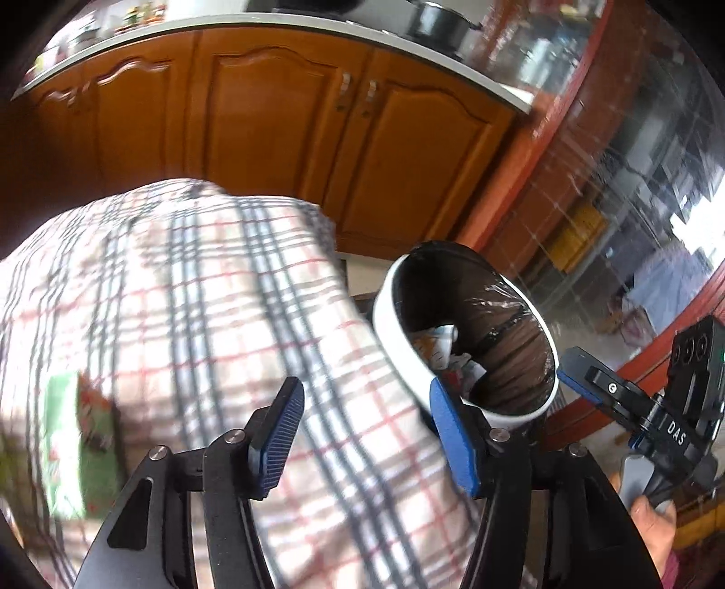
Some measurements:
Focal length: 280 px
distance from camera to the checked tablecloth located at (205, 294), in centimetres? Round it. It's 20 cm away.
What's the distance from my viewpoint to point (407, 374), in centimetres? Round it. It's about 18 cm away.
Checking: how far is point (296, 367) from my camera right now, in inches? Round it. That's 7 in.
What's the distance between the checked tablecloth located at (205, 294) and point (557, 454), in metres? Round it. 0.24 m or so.
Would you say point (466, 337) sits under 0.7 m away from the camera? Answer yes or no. yes
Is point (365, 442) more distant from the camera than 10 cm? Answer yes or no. yes
